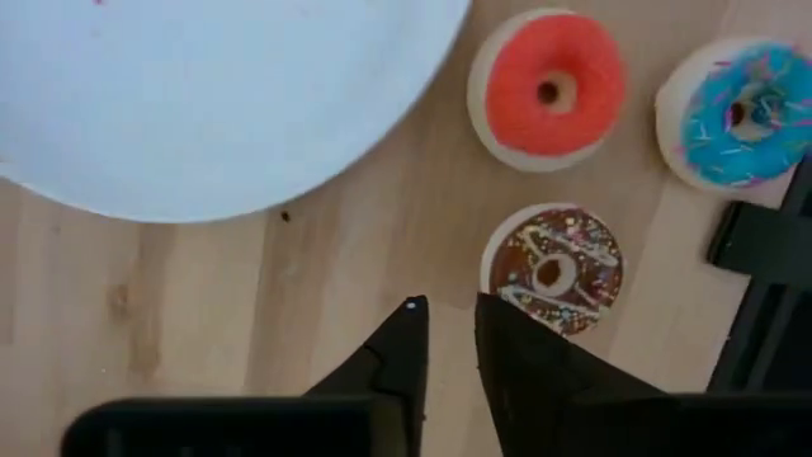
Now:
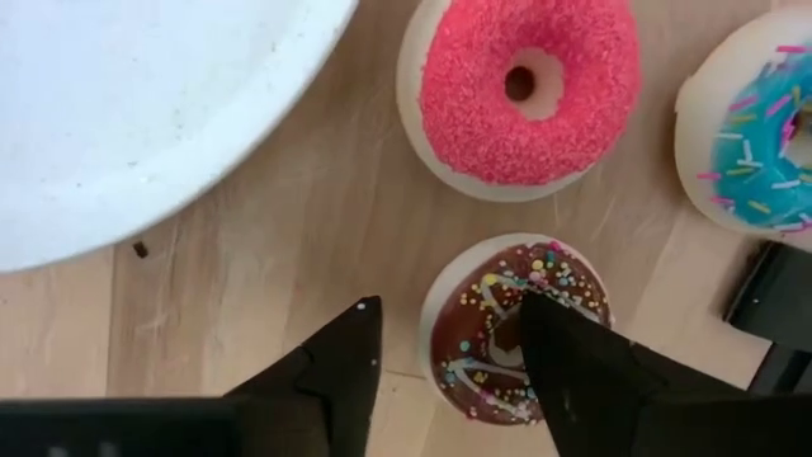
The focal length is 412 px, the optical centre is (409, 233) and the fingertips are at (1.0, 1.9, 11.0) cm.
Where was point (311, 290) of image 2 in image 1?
[403, 245]
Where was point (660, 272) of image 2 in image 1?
[656, 225]
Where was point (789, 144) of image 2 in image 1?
[733, 125]
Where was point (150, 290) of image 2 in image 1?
[290, 245]
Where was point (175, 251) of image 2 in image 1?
[309, 218]
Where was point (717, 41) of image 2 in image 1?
[681, 61]
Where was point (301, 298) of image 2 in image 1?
[396, 252]
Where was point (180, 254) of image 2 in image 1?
[313, 219]
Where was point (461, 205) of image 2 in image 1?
[508, 176]
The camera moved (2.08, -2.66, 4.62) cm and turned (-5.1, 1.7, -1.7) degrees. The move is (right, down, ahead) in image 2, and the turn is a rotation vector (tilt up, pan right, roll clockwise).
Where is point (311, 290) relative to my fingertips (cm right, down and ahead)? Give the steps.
In image 1: (403, 245)
Lens distortion: small
With the camera's turn undone = (403, 245) rotated by (5.1, -1.7, 1.7) degrees = (391, 208)
Parallax in y = 208 - 290 = -82 px
Pixels from centre = 208 - 233 = -25 px
Depth = (focal length × move down - pixels from centre × move ahead) / parallax = (412 × (-2.66) - (-25) × 4.62) / (-82) = (-1095.92 - (-115.5)) / (-82) = -980.42 / (-82) = 12.0 cm
Right of the camera = (x - centre x) × depth / focal length = (311 - 409) × 12.0 / 412 = -2.9 cm
Down from the camera = (y - centre y) × depth / focal length = (290 - 233) × 12.0 / 412 = 1.7 cm
Offset = (right, down, depth) - fingertips = (-2.9, 1.7, 12.0) - (1.0, 1.9, 11.0) = (-3.9, -0.2, 1.0) cm
Would the fingertips close on that exact spot? maybe
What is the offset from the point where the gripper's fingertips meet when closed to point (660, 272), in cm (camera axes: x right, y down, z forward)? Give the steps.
In image 1: (656, 225)
Lens distortion: small
With the camera's turn undone = (656, 225) rotated by (5.1, -1.7, 1.7) degrees = (641, 196)
Parallax in y = 196 - 272 = -76 px
Pixels from centre = 196 - 233 = -37 px
Depth = (focal length × move down - pixels from centre × move ahead) / parallax = (412 × (-2.66) - (-37) × 4.62) / (-76) = (-1095.92 - (-170.94)) / (-76) = -924.98 / (-76) = 12.2 cm
Right of the camera = (x - centre x) × depth / focal length = (660 - 409) × 12.2 / 412 = 7.4 cm
Down from the camera = (y - centre y) × depth / focal length = (272 - 233) × 12.2 / 412 = 1.2 cm
Offset = (right, down, depth) - fingertips = (7.4, 1.2, 12.2) - (1.0, 1.9, 11.0) = (6.4, -0.7, 1.2) cm
Would the fingertips close on that exact spot? no
